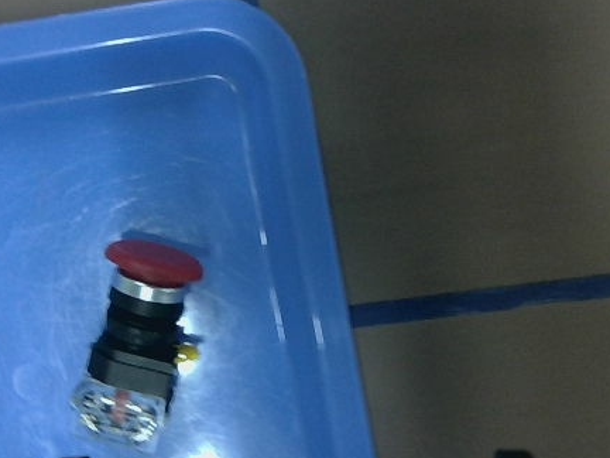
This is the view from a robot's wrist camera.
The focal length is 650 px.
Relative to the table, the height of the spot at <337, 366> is 3.1 centimeters.
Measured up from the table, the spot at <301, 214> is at 3.0 centimeters.
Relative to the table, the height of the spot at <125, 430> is 2.8 centimeters.
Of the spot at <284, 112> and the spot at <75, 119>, the spot at <284, 112> is higher.
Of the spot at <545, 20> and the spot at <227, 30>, the spot at <545, 20> is lower.
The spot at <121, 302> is 3.0 centimeters above the table.
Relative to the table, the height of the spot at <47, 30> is 3.1 centimeters.
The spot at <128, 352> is 3.0 centimeters above the table.
